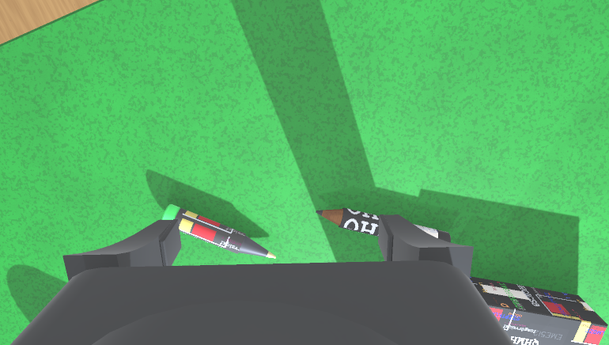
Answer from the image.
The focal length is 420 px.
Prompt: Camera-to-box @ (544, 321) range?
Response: About 0.315 m.

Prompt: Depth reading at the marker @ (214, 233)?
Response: About 0.329 m.

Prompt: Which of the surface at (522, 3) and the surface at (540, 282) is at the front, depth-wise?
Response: The surface at (522, 3).

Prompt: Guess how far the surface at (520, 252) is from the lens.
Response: About 0.342 m.

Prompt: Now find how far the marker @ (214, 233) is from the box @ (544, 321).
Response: About 0.262 m.

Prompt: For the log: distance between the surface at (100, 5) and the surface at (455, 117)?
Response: About 0.271 m.

